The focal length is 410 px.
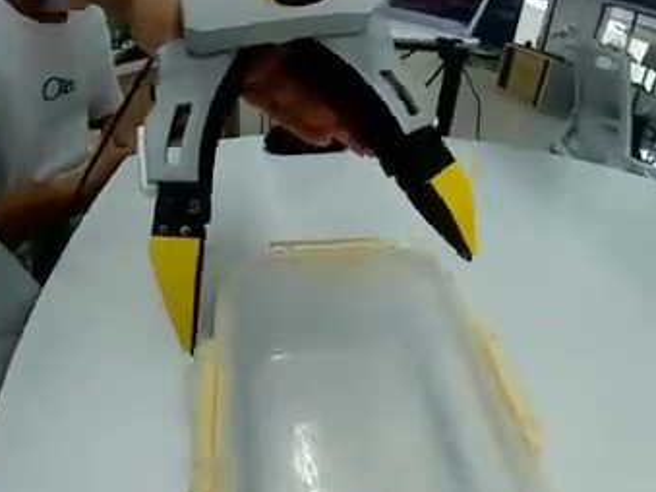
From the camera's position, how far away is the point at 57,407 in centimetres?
20.1

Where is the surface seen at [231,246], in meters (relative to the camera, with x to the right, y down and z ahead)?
(-0.078, -0.002, 0.327)

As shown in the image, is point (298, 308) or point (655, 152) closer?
point (298, 308)

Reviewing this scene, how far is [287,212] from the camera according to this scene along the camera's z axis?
14.65 inches

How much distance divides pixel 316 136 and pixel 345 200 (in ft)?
0.555

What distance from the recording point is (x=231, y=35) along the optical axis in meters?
0.151

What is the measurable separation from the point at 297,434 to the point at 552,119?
454.6 cm

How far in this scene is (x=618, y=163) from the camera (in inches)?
42.94

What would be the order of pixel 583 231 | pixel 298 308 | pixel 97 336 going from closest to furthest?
pixel 298 308
pixel 97 336
pixel 583 231

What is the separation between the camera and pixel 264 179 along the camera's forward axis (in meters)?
0.428

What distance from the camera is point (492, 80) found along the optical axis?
4760 millimetres

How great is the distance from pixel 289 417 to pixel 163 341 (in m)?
0.108

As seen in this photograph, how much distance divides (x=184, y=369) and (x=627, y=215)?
54.7 cm

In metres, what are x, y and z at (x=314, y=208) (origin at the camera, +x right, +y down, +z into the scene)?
(-0.013, -0.035, 0.377)

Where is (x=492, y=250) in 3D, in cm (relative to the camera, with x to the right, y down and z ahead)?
(14.1, 0.0, 33.6)

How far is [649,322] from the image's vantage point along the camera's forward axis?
273mm

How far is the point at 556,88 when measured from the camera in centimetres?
390.3

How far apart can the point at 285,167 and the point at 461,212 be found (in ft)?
0.979

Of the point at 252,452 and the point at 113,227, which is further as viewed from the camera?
the point at 113,227

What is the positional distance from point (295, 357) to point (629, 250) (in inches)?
15.40

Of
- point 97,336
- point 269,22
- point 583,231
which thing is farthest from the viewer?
point 583,231

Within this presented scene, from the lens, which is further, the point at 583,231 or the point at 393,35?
the point at 393,35

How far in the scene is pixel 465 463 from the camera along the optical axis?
0.162m
